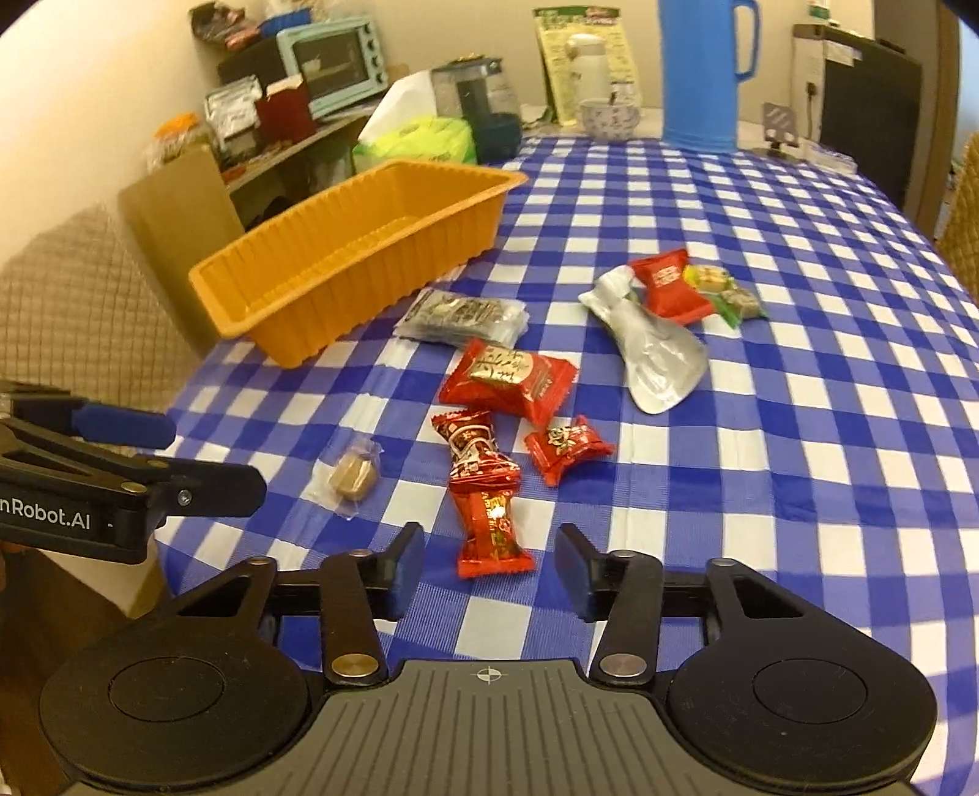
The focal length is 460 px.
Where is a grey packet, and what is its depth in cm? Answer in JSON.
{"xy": [465, 315], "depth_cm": 29.7}
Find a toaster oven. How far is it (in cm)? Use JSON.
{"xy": [334, 61], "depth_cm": 98.3}
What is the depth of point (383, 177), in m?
0.45
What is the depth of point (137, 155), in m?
0.75
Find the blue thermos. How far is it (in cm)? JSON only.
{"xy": [704, 73], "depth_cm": 47.0}
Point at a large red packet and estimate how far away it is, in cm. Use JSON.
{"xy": [507, 379], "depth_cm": 23.8}
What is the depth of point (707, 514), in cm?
19.7
